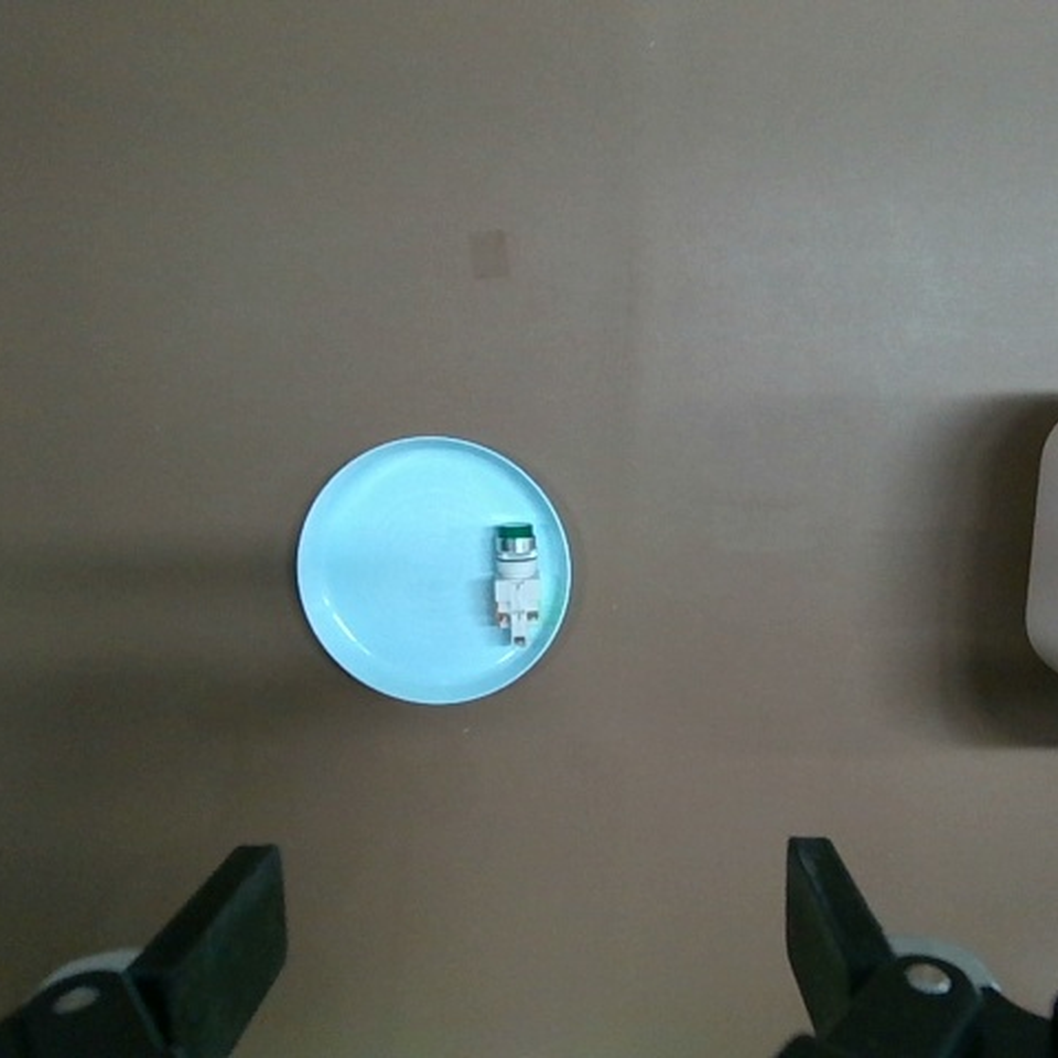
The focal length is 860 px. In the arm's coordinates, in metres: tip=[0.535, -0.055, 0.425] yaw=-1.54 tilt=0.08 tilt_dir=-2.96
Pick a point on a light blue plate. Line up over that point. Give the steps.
Light blue plate: at (397, 530)
Where the gripper would land: (570, 522)
Error right in the picture ≈ -0.119 m
Error up in the picture ≈ -0.002 m
Picture right, in the arm's axes = (cos(yaw), sin(yaw)) = (cos(-1.54), sin(-1.54)) = (0.031, -1.000)
Picture up, in the arm's axes = (-sin(yaw), cos(yaw)) = (1.000, 0.031)
Move = error right * picture right + error up * picture up = -0.119 * (0.031, -1.000) + (-0.002) * (1.000, 0.031) = (-0.006, 0.119) m
New position = tip + move = (0.535, -0.055) + (-0.006, 0.119) = (0.529, 0.064) m
Distance to move = sqrt((-0.006)^2 + 0.119^2) = 0.119 m
Lined up before moving (within 0.02 m)? 0.119 >= 0.02, so no
